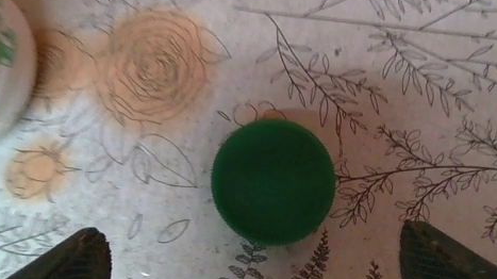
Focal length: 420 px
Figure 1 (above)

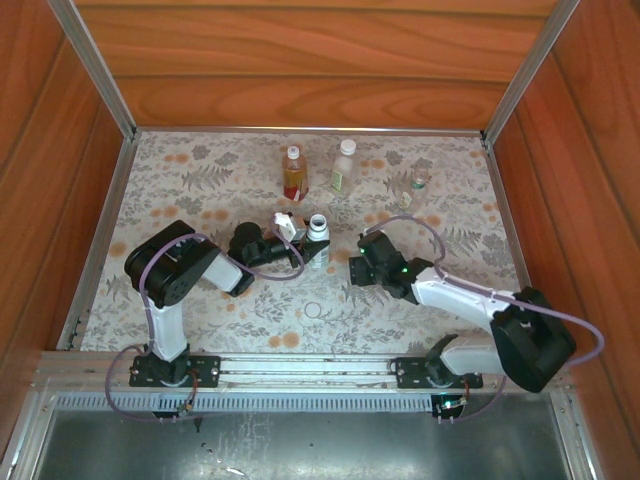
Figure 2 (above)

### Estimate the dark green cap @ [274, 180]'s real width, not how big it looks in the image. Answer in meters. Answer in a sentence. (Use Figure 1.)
My estimate is 0.038m.

